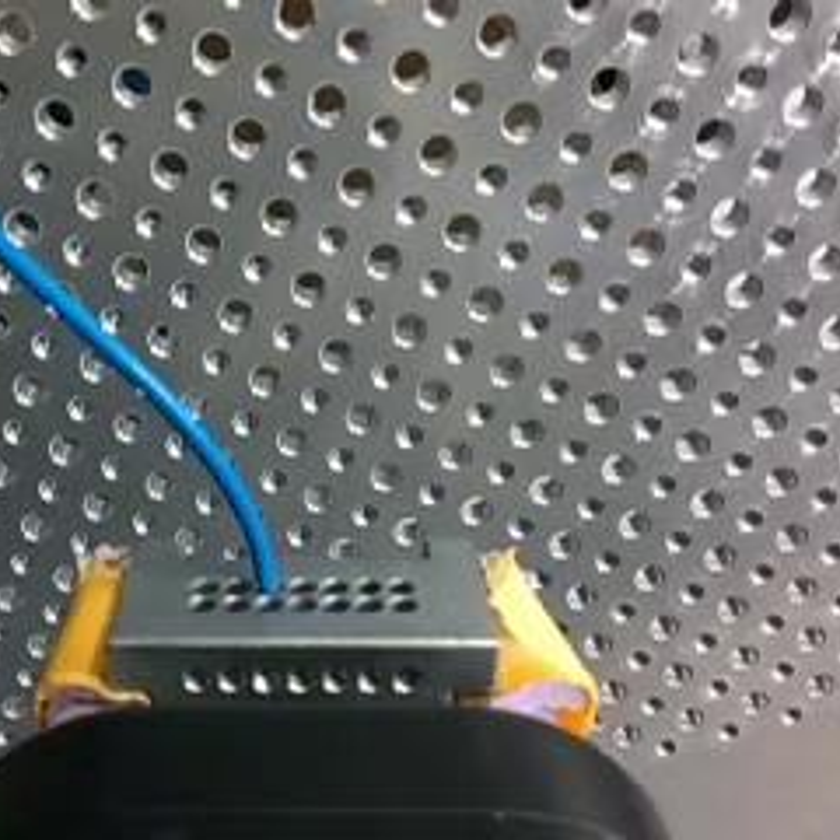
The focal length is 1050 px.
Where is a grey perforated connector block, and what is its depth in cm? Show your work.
Position in the image: (376, 635)
Opposite edges: (117, 623), (491, 623)
Apparent size = 491 − 117 = 374 px
True size ≈ 3.9 cm
Depth = focal length × true size / apparent size = 1050 × 3.9 / 374 = 10.9 cm
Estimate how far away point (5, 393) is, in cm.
28.3
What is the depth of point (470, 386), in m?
0.279
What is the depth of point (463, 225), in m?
0.263
